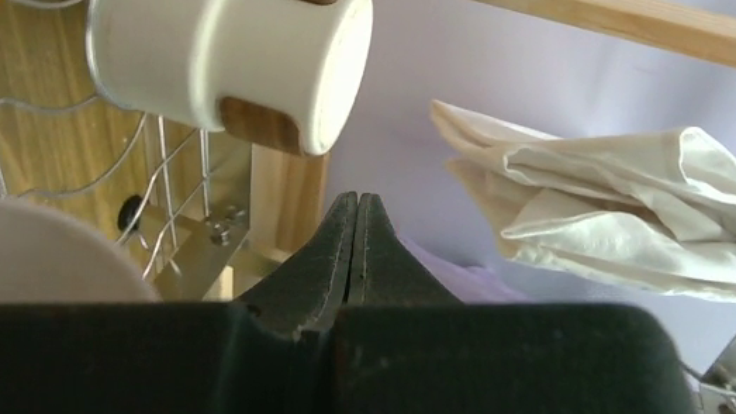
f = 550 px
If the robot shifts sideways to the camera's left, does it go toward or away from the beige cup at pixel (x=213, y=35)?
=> Toward.
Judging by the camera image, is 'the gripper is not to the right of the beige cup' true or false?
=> False.
